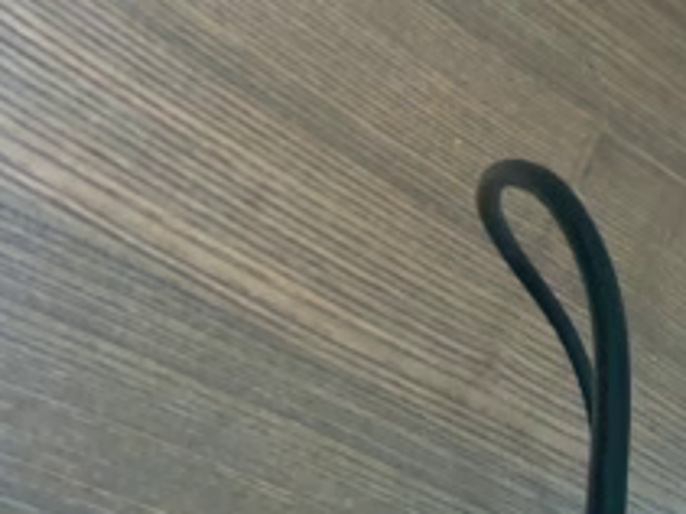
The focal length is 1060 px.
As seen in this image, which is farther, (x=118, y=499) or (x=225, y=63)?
(x=225, y=63)

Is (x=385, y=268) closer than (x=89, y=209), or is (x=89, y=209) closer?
(x=89, y=209)

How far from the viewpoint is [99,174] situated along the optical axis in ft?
0.881

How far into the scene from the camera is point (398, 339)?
0.286 m

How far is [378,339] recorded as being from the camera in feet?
0.932

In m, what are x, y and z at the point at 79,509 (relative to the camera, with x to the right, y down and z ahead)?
(-0.058, 0.058, 0.257)

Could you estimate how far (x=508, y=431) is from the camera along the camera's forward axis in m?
0.293

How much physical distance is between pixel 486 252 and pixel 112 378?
4.04 inches

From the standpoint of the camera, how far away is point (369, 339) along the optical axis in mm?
284

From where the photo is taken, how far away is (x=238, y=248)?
10.87 inches

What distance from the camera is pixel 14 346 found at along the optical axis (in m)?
0.257

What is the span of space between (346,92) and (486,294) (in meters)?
0.065

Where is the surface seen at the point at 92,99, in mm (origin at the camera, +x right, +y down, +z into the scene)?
(-55, -36, 270)

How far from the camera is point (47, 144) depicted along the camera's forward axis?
26.6 centimetres

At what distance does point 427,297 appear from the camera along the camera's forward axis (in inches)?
11.42

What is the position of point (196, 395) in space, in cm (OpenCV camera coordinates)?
(-3.4, 3.4, 26.8)

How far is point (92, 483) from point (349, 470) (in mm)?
60

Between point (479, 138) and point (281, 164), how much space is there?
0.187ft

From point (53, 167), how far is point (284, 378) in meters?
0.071

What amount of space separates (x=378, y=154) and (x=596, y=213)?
6.9cm
